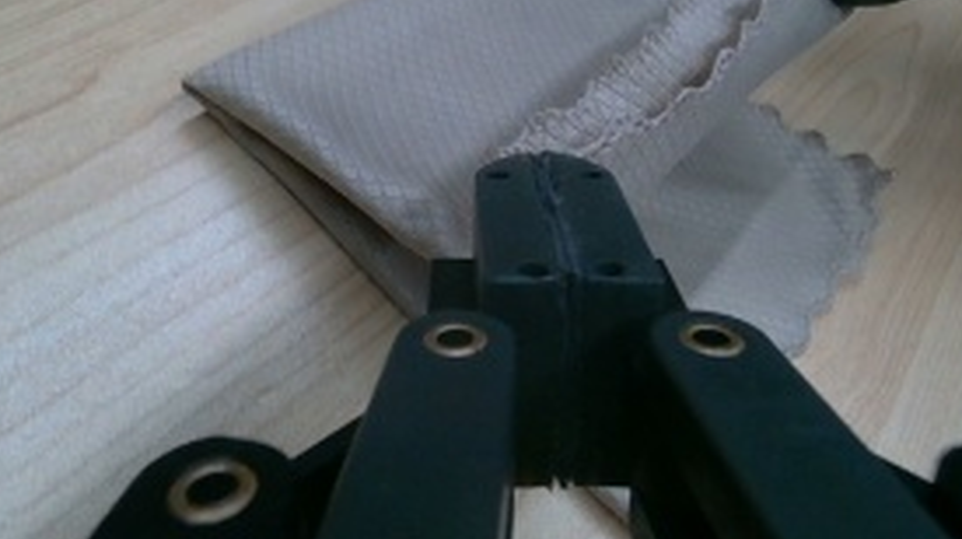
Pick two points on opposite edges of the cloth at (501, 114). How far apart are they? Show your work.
Physical span ≈ 16.6 cm
Edges: (186, 85), (824, 144)
Span in the image = √((824 − 186)² + (144 − 85)²) = 641 px
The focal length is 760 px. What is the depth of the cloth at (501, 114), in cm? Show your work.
Distance from the camera = focal length × physical span ÷ span in the image = 760 × 16.6 ÷ 641 = 19.7 cm
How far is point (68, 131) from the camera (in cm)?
15.3
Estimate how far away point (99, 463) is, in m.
0.121
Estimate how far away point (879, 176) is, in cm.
20.0
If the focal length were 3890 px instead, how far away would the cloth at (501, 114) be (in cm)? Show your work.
Distance from the camera = focal length × physical span ÷ span in the image = 3890 × 16.6 ÷ 641 = 100.7 cm
